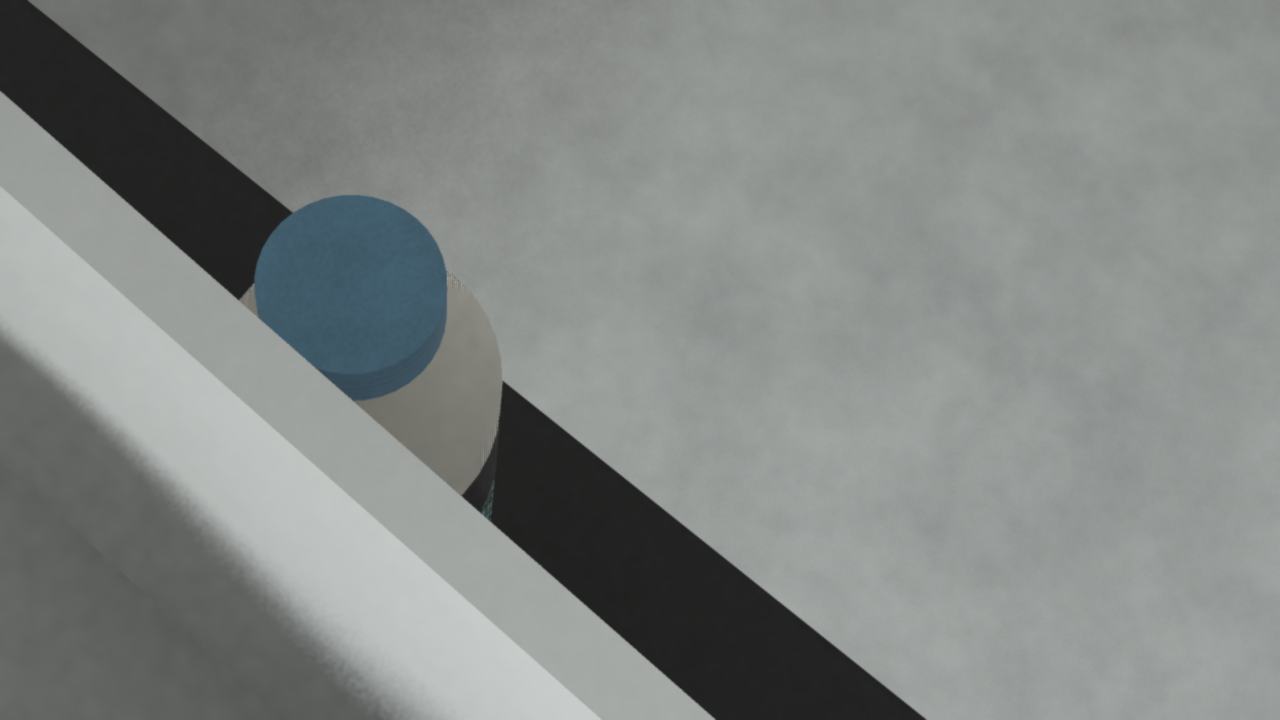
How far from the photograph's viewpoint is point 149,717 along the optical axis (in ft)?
1.74

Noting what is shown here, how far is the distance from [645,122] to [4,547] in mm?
891

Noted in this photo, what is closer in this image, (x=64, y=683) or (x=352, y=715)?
(x=352, y=715)

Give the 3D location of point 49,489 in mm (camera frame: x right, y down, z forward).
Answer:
(-116, 26, 523)

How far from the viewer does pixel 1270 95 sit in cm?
143.8

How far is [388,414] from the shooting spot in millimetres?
430

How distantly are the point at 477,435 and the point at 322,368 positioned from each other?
0.157 ft

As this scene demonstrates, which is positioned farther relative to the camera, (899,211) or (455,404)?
(899,211)

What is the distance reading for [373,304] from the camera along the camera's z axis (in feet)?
1.35

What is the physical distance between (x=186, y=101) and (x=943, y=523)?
0.45m

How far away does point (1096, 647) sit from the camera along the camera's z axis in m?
1.33

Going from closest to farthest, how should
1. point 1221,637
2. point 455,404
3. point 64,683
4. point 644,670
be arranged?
point 644,670 < point 455,404 < point 64,683 < point 1221,637

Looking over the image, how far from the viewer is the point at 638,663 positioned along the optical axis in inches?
12.56

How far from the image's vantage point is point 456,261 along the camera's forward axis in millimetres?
1370

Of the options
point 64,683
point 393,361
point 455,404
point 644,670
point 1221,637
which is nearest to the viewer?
point 644,670

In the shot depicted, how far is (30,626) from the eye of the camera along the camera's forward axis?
0.53 m

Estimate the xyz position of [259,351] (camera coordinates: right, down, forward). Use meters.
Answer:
(-0.047, -0.001, 0.329)

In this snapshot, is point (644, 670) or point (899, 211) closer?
point (644, 670)

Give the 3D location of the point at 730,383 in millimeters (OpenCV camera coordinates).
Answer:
(46, 12, 1359)

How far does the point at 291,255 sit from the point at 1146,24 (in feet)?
3.60

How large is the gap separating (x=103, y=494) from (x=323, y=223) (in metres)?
0.09

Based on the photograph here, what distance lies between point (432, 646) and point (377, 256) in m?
0.08

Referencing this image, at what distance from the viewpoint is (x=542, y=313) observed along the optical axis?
4.476ft
